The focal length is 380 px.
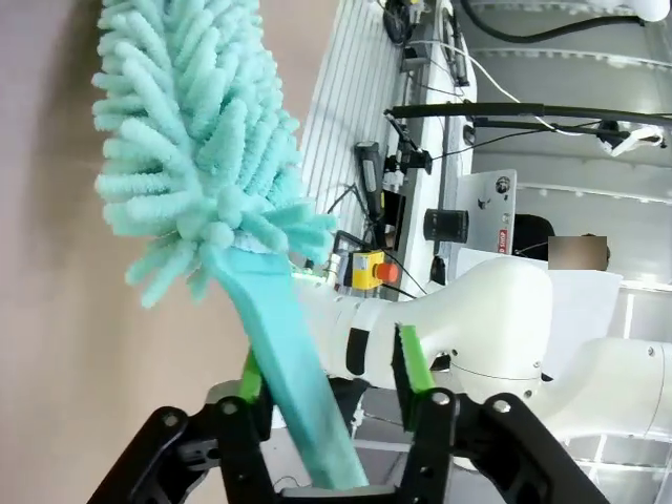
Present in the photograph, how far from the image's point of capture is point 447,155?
3.304ft

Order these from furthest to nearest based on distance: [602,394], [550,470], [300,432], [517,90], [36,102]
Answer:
1. [517,90]
2. [602,394]
3. [36,102]
4. [300,432]
5. [550,470]

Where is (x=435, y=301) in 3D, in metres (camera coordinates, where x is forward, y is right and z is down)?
(0.417, 0.110, 0.049)

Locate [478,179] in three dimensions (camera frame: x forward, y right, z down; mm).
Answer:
(1119, 440, -247)

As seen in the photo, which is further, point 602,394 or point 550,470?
point 602,394

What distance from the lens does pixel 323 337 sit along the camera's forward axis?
0.461 metres

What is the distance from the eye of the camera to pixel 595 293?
65.2 cm

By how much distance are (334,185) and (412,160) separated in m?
0.249

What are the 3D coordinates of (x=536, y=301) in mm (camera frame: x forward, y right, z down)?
(361, 208, 46)

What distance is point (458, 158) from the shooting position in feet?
3.802

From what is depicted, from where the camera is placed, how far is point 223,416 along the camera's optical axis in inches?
3.91

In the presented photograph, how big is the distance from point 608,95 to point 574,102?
1.018 ft

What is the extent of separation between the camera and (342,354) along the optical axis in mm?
446

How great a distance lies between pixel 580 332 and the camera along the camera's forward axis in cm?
69.4

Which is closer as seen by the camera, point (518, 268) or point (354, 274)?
point (518, 268)

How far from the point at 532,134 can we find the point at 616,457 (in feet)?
8.014

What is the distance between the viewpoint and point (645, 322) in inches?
77.76

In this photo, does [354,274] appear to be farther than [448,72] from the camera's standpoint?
No

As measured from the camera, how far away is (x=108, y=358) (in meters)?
0.210

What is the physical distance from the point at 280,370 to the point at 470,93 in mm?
1462

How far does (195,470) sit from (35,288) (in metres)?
0.150

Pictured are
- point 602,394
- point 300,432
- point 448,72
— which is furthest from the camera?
point 448,72

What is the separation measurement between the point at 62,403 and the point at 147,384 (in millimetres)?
69
